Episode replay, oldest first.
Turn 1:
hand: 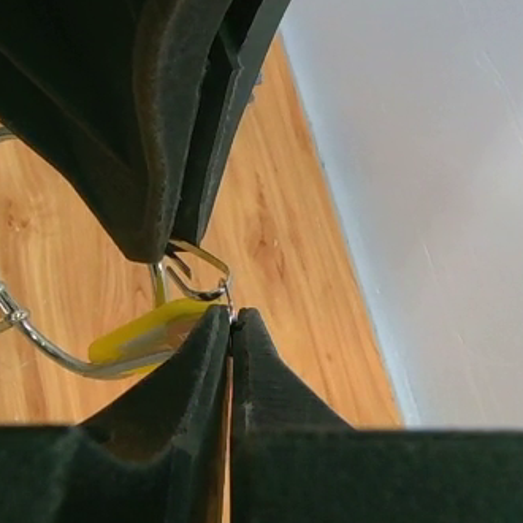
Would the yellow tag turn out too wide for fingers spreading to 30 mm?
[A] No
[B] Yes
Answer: [A]
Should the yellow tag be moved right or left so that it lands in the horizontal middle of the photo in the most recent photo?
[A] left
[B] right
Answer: [B]
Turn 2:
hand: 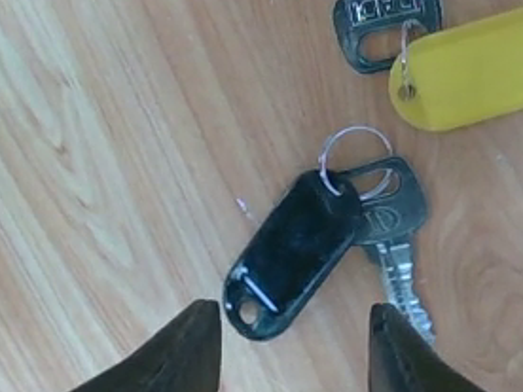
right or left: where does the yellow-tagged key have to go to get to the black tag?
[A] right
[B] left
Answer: [B]
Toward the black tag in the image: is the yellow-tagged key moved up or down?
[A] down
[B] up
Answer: [A]
